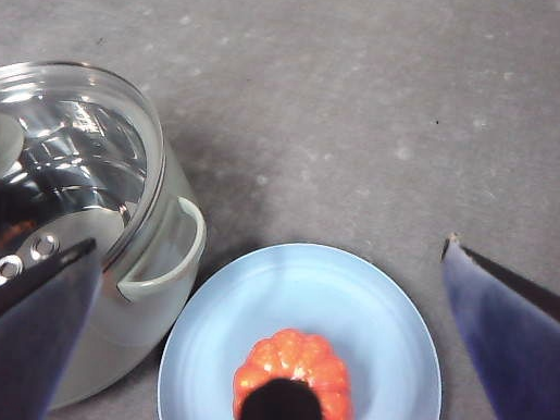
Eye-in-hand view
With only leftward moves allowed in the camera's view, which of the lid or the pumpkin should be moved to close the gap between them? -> the pumpkin
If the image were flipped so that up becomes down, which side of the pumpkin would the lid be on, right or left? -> left
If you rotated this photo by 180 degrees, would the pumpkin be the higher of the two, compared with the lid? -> yes
